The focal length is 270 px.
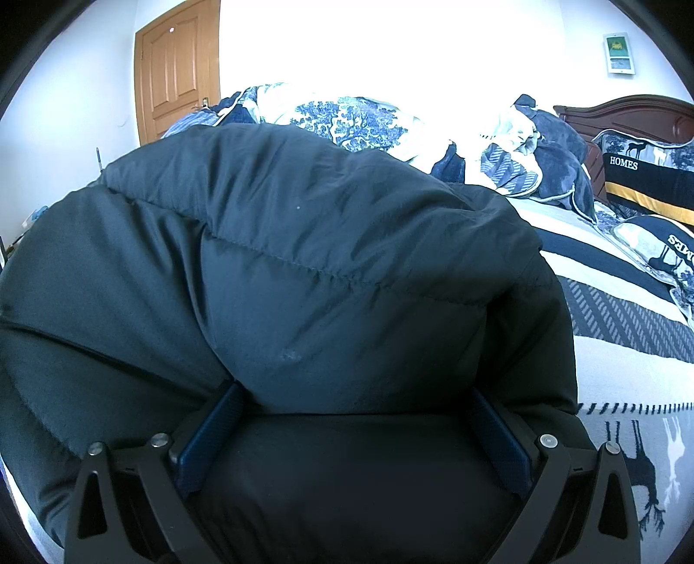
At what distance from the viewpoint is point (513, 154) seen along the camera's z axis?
41.5 centimetres

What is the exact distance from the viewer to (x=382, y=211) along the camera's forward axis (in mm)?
85

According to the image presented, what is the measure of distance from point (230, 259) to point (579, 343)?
24.1 centimetres

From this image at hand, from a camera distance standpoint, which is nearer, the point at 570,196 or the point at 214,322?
the point at 214,322

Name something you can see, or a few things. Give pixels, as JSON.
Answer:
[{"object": "dark headboard", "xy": [625, 113]}]

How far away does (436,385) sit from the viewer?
0.092 meters

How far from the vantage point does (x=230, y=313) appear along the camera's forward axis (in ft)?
0.300

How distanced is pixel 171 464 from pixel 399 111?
2.203 feet

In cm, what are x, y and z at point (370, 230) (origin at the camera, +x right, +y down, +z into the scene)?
(0.6, -2.4, 8.5)

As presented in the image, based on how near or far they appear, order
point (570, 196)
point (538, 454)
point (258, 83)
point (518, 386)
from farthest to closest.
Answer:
point (258, 83), point (570, 196), point (518, 386), point (538, 454)

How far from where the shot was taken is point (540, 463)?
0.163 feet

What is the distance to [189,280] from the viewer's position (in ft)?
0.296

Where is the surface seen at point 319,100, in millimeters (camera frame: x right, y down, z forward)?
(-84, -518, 534)

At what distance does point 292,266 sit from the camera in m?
0.088

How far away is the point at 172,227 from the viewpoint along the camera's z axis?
0.091 metres

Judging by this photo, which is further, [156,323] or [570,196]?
[570,196]

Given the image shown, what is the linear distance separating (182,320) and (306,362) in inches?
2.11

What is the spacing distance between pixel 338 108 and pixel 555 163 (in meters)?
0.530
